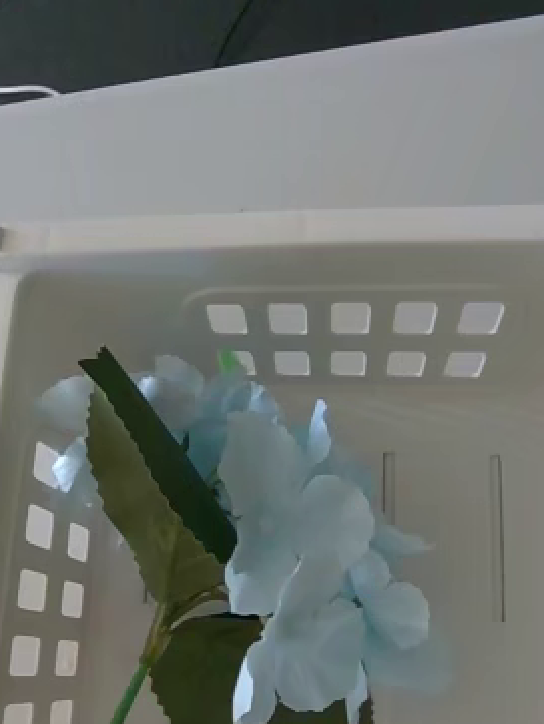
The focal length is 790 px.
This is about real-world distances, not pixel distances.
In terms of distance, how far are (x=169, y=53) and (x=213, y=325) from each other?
4.091 feet

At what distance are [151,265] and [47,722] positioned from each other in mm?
191

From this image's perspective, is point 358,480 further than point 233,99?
No

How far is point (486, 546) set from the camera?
0.35 meters

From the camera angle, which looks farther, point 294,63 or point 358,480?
point 294,63

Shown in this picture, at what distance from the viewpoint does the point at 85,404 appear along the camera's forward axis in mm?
305

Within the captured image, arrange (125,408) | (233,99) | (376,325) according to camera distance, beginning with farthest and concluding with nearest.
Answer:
(233,99)
(376,325)
(125,408)

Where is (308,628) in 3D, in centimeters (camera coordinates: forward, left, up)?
(26.5, -1.3, -9.2)

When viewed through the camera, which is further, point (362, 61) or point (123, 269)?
point (362, 61)

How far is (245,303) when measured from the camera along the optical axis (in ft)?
1.04

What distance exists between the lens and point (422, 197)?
0.42 m

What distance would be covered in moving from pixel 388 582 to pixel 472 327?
108mm

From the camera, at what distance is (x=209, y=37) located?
1454 mm

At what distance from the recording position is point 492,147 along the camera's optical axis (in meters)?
0.43

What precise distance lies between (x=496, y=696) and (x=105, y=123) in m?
0.36

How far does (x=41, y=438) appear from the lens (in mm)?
304

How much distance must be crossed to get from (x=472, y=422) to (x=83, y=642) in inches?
8.09

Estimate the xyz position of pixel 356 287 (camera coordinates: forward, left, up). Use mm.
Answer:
(306, -31, 27)

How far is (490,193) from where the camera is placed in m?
0.42

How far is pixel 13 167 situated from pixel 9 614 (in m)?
0.28

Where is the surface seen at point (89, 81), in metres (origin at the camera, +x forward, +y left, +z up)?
(1.449, 0.327, 0.498)

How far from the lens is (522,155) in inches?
16.93

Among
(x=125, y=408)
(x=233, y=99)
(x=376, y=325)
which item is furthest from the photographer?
(x=233, y=99)
